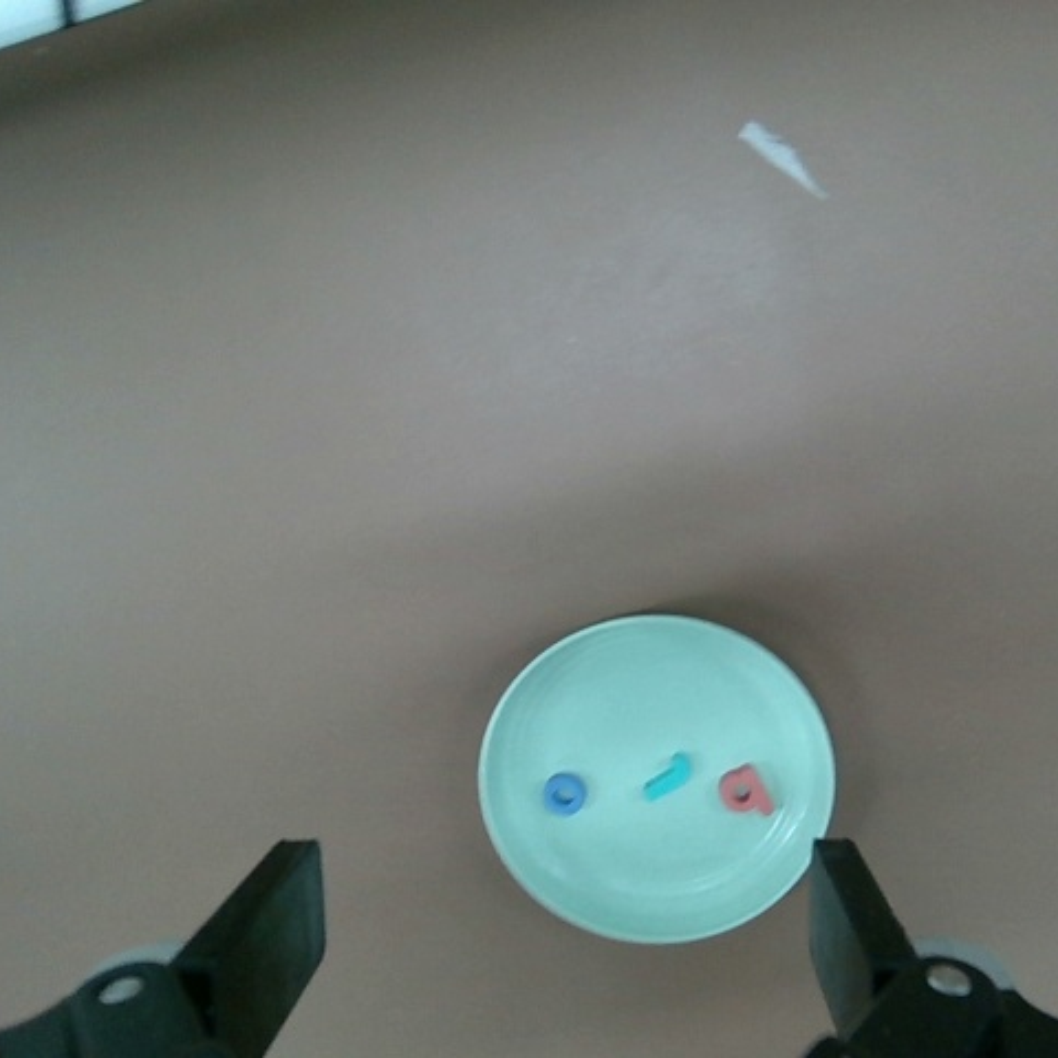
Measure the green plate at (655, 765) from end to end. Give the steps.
Physical size ~ 19.8 cm
Endpoints: (479, 779), (834, 779)
Size in pixels = 834 - 479 = 355 px
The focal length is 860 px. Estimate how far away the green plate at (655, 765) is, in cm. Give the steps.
Depth = focal length * physical size / size in pixels = 860 * 19.8 / 355 = 48.0 cm
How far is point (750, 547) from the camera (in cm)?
47.5
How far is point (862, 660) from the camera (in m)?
0.48
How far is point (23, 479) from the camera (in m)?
0.49
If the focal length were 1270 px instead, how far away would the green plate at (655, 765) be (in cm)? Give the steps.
Depth = focal length * physical size / size in pixels = 1270 * 19.8 / 355 = 70.8 cm
